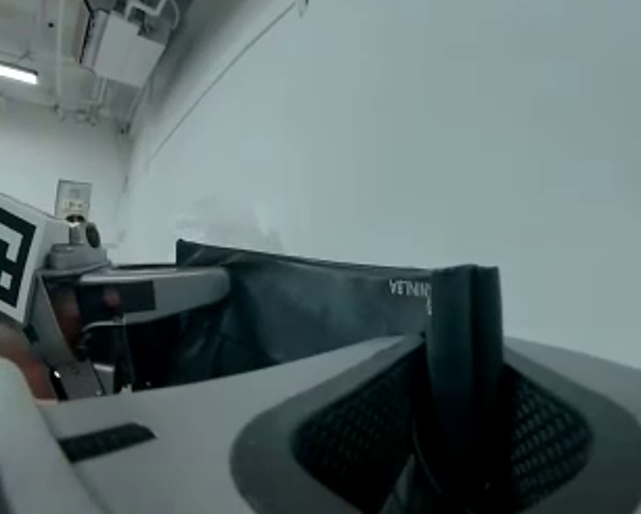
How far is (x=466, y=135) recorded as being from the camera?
0.525 m

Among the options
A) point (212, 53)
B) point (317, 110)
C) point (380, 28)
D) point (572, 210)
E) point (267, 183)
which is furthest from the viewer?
point (212, 53)

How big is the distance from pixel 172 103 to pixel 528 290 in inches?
117.42

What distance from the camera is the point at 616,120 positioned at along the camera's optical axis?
11.88 inches

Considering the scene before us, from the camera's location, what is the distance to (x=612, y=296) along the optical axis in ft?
1.109

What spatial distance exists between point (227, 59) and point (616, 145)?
1861 millimetres

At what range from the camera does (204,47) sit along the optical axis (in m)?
2.084

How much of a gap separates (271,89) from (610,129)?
45.43 inches

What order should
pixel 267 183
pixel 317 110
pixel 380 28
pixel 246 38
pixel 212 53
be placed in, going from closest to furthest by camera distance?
pixel 380 28, pixel 317 110, pixel 267 183, pixel 246 38, pixel 212 53

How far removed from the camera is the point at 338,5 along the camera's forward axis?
0.858 metres

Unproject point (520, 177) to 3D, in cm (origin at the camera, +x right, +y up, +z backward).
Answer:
(32.9, 12.7, -44.5)

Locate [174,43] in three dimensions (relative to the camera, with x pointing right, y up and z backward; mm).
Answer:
(-1627, 1995, -2858)

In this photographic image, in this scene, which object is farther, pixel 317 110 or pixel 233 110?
pixel 233 110

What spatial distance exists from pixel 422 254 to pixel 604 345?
0.374 metres

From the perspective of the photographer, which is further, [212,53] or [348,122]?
[212,53]

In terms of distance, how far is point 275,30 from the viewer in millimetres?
1179

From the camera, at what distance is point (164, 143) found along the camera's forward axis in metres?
2.648

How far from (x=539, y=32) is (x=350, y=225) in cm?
60.5

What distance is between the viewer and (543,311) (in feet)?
1.408

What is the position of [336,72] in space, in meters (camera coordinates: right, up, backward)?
(0.016, 0.531, -0.846)

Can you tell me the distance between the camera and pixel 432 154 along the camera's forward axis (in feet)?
1.936

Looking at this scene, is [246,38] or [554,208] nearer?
[554,208]

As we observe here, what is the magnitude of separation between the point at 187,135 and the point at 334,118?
5.158 feet
